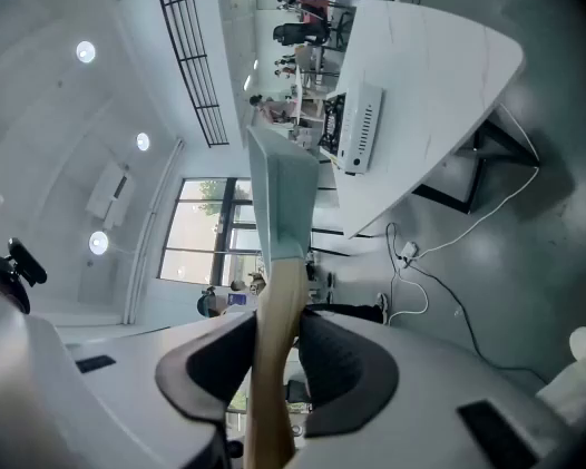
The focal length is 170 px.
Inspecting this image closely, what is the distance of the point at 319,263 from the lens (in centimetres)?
325.4

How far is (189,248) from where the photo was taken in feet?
13.710

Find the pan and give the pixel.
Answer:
[283, 196]

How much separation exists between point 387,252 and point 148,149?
6.123 metres

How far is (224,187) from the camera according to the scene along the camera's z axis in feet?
16.290

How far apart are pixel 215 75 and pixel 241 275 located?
5.201 metres

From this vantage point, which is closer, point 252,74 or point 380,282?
point 380,282

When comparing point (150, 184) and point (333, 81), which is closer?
point (333, 81)

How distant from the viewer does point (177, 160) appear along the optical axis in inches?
185.86

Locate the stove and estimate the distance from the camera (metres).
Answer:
(354, 129), 0.410 metres

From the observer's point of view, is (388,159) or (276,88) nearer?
(388,159)

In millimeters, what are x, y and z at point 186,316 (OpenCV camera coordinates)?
(-2518, 2030, 3393)

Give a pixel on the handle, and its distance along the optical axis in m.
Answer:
[279,347], 0.091 m

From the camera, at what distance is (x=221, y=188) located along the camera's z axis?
4941 mm

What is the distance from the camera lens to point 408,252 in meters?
1.182

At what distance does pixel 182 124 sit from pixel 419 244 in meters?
6.439

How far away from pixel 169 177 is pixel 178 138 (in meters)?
1.528

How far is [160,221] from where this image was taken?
4120 millimetres

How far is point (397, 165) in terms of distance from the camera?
0.361 meters

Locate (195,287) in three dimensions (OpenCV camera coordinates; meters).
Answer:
(-2.391, 1.358, 3.695)
